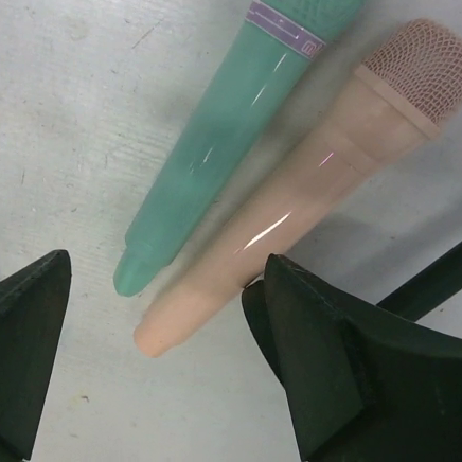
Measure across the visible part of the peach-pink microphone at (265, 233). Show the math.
True size ≈ 22.9 cm
Edge pixels: (146, 353), (460, 38)
Size in the image = √((460 − 146)² + (353 − 38)²) = 445 px
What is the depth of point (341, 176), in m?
0.191
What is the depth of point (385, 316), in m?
0.085
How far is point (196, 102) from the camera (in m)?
0.220
